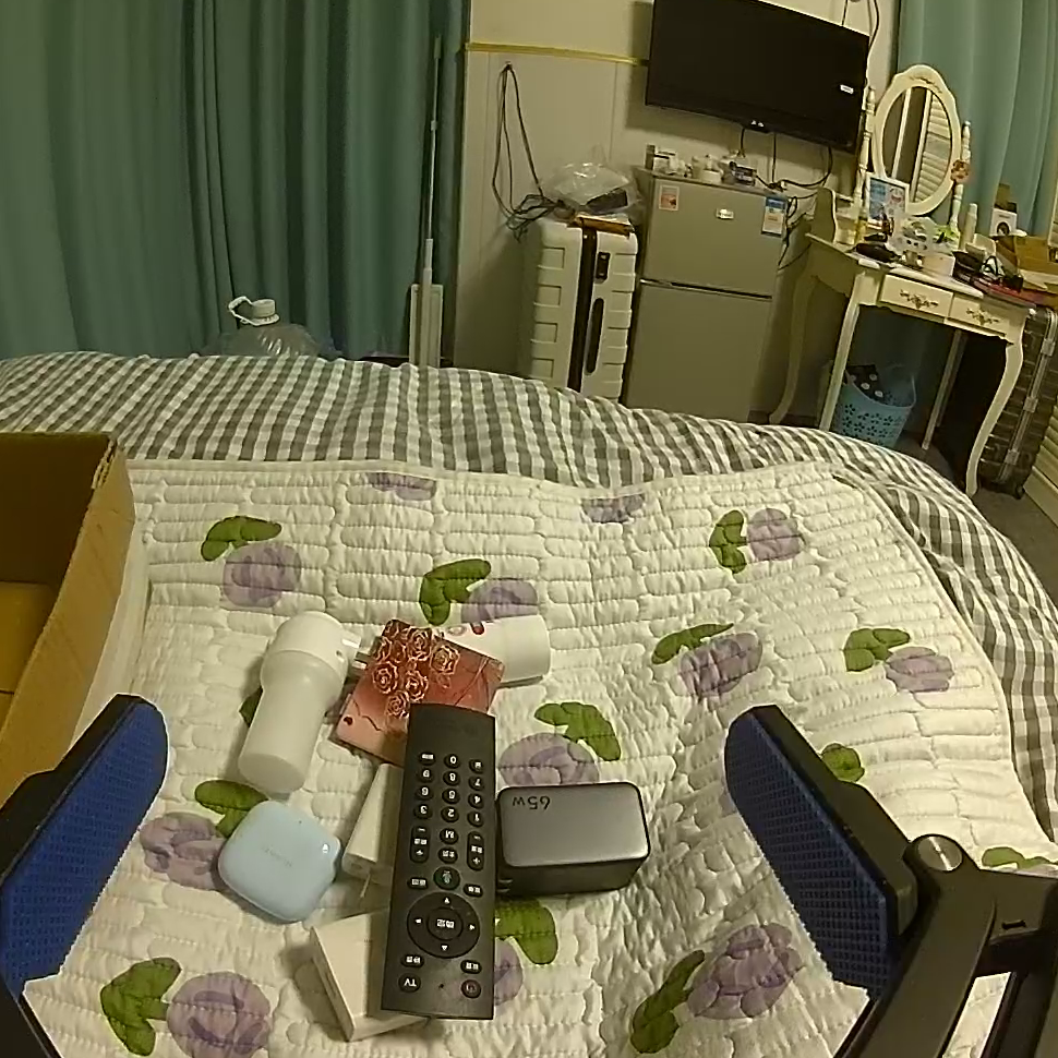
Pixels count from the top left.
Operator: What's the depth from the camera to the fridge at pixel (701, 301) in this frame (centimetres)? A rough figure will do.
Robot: About 168 centimetres.
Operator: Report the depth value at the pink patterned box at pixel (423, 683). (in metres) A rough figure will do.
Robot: About 0.32 metres.
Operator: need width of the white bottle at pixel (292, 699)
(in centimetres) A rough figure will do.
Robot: About 3 centimetres.
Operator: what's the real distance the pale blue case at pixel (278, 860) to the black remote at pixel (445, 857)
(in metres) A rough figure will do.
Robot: About 0.07 metres.
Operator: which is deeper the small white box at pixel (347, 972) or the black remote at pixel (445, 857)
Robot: The black remote.
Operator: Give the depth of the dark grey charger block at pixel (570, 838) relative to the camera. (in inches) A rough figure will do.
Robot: About 10 inches.
